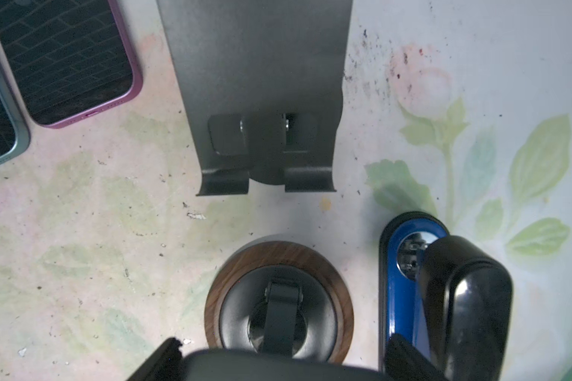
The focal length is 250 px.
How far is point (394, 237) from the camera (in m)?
0.15
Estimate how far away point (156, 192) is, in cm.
16.2
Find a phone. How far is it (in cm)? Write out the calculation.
Location: (54, 12)
Edges: (5, 52), (118, 8)
Apparent span = sqrt((118 - 5)^2 + (52 - 8)^2) = 121 px
Real span: about 7.3 cm
Depth = focal length * real span / apparent span = 250 * 7.3 / 121 = 15.1 cm
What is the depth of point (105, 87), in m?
0.15
